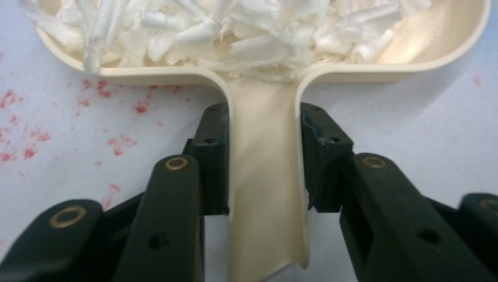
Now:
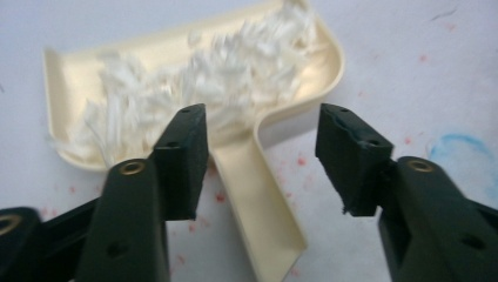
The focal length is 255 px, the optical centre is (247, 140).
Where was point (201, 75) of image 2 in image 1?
out of view
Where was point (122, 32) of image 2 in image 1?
out of view
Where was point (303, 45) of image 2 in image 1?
out of view
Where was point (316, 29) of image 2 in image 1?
out of view
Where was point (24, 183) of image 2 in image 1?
out of view
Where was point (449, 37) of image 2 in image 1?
out of view
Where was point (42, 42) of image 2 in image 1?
out of view
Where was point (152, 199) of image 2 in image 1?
on the gripper
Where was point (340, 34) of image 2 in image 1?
out of view
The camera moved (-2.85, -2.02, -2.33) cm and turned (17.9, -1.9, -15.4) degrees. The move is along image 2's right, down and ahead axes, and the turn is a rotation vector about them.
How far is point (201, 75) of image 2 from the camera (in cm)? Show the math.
Match in image 1: out of view, so can't triangulate
Depth ≈ 13.8 cm
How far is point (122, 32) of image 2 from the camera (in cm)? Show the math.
Match in image 1: out of view, so can't triangulate
Depth ≈ 18.6 cm
